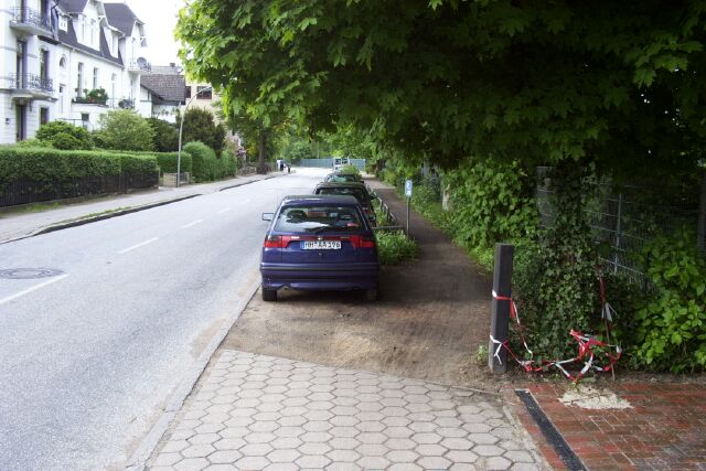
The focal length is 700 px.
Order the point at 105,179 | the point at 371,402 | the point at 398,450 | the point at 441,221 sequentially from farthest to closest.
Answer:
the point at 105,179, the point at 441,221, the point at 371,402, the point at 398,450

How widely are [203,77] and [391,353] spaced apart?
3.32 m

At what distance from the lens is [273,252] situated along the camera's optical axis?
9438mm

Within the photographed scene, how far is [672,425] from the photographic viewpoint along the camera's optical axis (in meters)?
5.13

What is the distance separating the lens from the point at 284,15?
540 cm

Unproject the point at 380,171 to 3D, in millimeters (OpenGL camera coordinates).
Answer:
(2171, 5140, -55938)

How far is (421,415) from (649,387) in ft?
7.02

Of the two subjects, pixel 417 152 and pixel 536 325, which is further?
pixel 417 152

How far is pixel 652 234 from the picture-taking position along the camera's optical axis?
745cm

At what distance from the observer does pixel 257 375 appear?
252 inches

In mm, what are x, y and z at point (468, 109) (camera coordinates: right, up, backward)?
(1015, 1107, -6129)

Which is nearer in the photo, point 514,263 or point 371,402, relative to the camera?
point 371,402

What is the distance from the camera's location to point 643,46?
536 centimetres

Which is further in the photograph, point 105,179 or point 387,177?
point 387,177

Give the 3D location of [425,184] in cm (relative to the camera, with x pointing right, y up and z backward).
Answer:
(303, 213, -2920)

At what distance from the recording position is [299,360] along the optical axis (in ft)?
22.9

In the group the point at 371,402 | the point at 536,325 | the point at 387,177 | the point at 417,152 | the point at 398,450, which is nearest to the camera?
the point at 398,450

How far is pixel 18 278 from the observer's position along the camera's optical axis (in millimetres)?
11438

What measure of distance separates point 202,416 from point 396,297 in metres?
5.15

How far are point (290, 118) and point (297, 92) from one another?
805 mm

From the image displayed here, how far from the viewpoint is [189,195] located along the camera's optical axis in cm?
3706

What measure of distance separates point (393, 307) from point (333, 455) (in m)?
4.91

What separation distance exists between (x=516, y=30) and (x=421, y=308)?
4545 mm
